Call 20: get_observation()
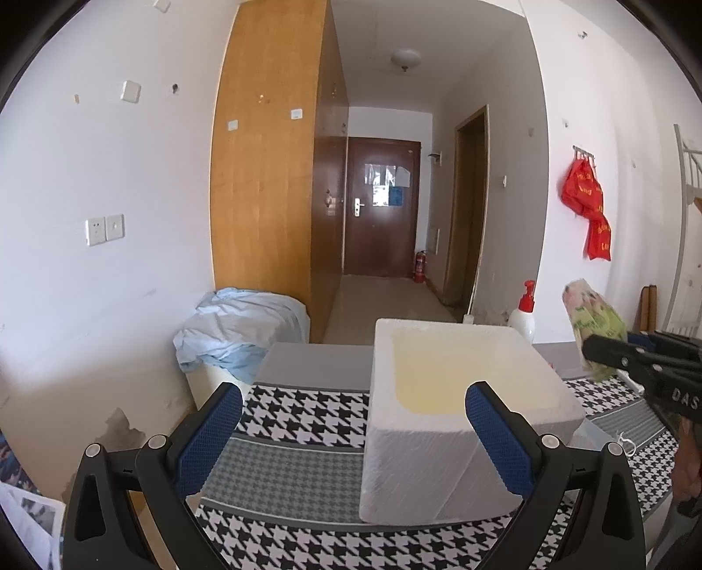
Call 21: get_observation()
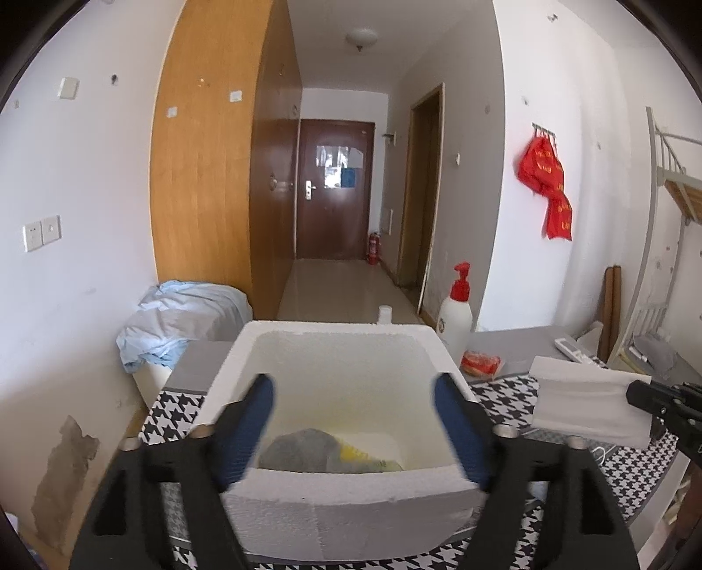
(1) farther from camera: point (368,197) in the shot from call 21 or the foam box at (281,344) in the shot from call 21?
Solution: point (368,197) in the shot from call 21
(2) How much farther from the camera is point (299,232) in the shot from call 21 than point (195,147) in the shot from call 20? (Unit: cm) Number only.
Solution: 266.3
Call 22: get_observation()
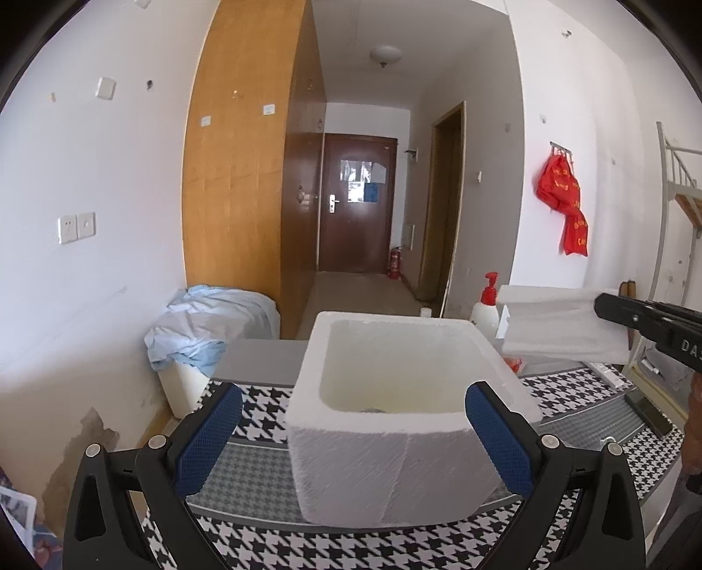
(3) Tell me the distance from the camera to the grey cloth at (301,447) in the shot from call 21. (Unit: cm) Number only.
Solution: 22.4
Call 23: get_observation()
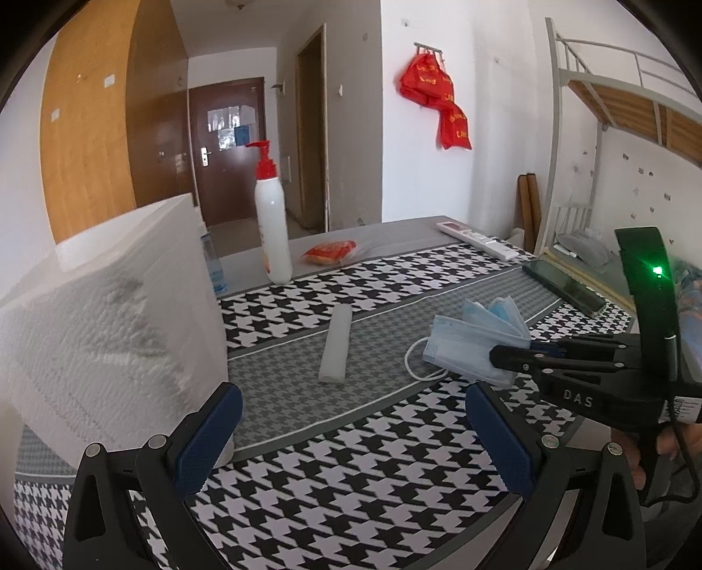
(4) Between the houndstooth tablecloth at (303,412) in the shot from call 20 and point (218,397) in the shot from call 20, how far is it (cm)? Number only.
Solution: 31.8
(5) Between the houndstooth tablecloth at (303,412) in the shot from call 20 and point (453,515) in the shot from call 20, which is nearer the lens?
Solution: point (453,515) in the shot from call 20
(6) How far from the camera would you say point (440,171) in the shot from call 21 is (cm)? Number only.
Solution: 183.8
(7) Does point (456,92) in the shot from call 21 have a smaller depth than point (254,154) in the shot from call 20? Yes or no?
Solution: no
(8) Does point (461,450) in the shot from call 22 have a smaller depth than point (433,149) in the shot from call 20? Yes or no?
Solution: yes
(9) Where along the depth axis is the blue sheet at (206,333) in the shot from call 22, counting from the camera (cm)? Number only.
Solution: 101.1
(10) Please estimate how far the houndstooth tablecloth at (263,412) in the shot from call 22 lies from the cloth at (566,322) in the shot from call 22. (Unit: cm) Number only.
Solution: 38.5
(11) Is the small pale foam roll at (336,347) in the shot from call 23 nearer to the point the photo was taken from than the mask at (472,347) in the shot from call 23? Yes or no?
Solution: no
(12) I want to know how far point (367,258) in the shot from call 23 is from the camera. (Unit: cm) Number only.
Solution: 44.1
